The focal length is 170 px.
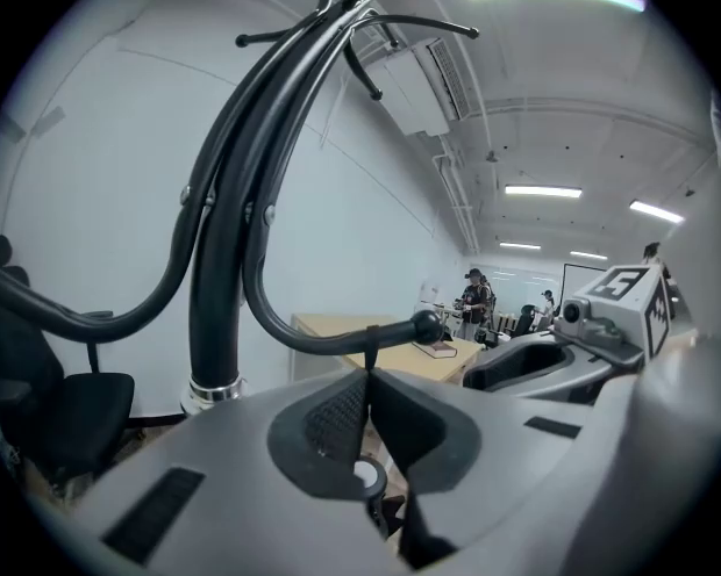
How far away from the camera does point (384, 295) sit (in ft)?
6.97

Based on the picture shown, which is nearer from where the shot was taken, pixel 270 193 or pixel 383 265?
pixel 270 193

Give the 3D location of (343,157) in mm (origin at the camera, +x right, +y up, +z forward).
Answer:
(-148, 1120, 1287)

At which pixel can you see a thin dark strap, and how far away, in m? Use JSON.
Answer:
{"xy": [369, 346], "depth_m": 0.110}

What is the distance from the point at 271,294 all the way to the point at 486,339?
9.986 feet

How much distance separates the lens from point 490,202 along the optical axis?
3.73 metres

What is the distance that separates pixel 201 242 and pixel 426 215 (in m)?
3.14

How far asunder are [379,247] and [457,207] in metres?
2.20

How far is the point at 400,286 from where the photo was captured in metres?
2.41

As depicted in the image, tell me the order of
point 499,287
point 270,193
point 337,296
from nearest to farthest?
point 270,193 → point 337,296 → point 499,287

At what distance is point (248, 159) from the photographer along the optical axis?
0.247 ft

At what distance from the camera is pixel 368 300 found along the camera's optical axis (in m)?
1.89

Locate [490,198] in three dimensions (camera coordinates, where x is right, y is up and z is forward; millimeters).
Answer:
(3328, 2308, 3581)

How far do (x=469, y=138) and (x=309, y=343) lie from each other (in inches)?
143.09

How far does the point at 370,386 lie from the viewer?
0.10 meters

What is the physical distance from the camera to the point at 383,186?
5.749 feet

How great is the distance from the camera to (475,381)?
12.5 cm

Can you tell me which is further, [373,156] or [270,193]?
[373,156]
